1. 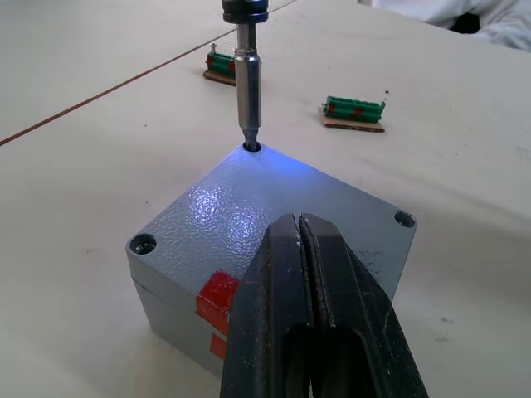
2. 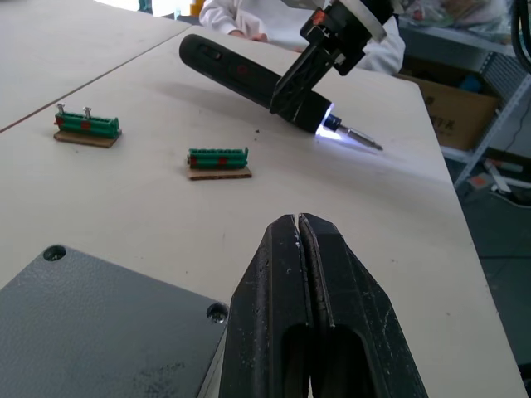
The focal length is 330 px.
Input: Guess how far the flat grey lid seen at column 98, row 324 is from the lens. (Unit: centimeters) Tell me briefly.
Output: Around 11.0cm.
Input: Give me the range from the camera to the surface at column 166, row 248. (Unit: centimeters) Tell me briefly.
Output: 20.5cm from the camera.
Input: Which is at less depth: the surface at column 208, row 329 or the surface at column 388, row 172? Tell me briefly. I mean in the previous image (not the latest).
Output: The surface at column 208, row 329, I think.
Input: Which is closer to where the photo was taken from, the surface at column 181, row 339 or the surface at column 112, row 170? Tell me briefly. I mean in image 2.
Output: It looks like the surface at column 181, row 339 is nearer.
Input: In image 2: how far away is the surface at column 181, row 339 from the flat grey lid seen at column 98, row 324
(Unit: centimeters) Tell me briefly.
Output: It's about 2.8cm.
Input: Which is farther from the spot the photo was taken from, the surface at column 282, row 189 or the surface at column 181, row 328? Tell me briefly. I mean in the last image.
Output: The surface at column 282, row 189 sits farther back.
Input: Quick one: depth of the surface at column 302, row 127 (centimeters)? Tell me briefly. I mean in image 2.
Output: Its depth is about 33.9cm.
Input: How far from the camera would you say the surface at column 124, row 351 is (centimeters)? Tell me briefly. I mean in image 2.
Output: Around 10.4cm.
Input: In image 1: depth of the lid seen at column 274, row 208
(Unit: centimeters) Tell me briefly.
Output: It's about 12.0cm away.
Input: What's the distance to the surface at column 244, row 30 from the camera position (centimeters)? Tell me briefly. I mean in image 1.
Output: I'd estimate 10.7cm.
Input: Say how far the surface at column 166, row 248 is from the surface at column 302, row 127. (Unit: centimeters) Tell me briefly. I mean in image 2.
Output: ~19.6cm
